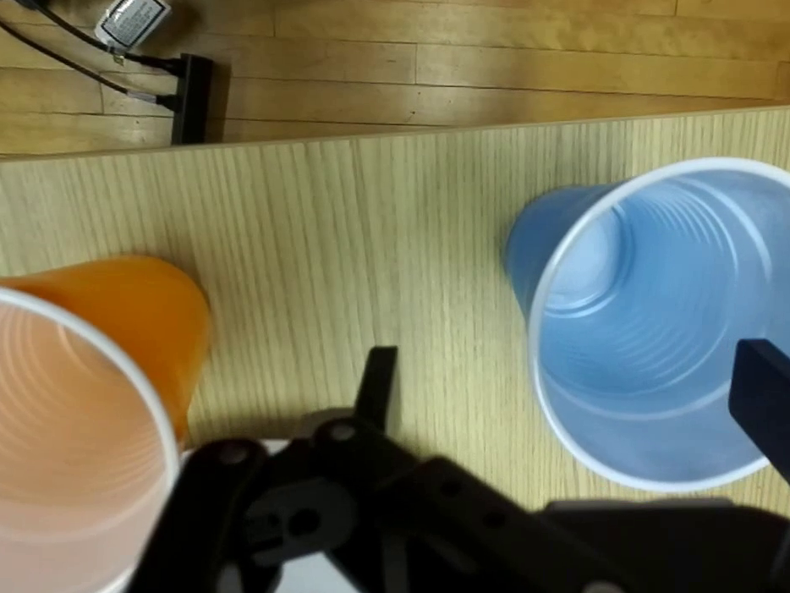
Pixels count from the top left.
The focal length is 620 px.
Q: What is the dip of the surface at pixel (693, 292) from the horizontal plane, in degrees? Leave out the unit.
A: 82
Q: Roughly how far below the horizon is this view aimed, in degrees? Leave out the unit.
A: 74
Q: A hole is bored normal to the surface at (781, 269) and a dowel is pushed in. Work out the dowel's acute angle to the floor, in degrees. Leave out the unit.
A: 9
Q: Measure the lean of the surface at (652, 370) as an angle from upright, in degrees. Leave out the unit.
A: 7
